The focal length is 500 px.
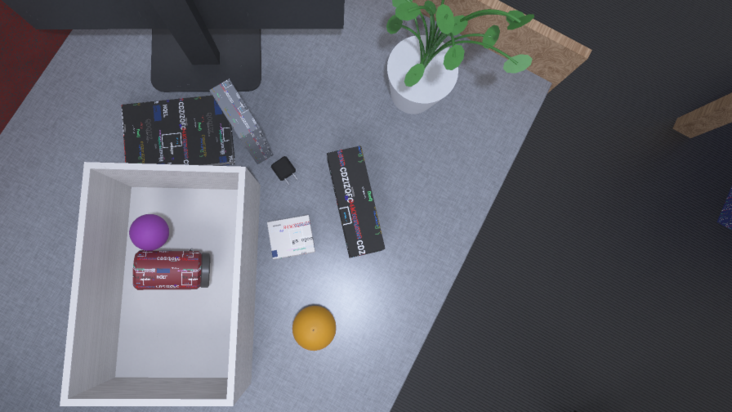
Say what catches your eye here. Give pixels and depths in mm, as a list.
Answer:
- charger [283,169]: 982 mm
- monitor [190,33]: 882 mm
- ball [149,232]: 842 mm
- jar [171,270]: 854 mm

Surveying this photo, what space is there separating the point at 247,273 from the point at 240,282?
0.07 m

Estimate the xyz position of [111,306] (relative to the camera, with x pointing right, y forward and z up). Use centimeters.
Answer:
(-46.1, 90.0, -18.3)

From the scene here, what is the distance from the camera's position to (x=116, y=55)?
3.324 feet

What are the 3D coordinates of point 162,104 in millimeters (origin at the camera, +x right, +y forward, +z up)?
(-400, 980, 201)

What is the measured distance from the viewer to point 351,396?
94.7 cm

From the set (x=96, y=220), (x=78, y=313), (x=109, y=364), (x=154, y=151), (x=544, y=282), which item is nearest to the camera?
(x=78, y=313)

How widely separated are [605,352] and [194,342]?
63.55 inches

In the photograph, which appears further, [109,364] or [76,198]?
[76,198]

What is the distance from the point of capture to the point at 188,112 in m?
0.98

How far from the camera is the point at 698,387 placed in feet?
6.29

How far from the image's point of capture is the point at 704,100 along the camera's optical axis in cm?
209.2

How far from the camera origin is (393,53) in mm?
924

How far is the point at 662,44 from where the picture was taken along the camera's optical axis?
2.12 meters

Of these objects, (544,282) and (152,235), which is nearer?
(152,235)

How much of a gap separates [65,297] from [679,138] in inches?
87.60

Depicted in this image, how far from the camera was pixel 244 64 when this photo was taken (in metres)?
1.02

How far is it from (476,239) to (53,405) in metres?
1.46
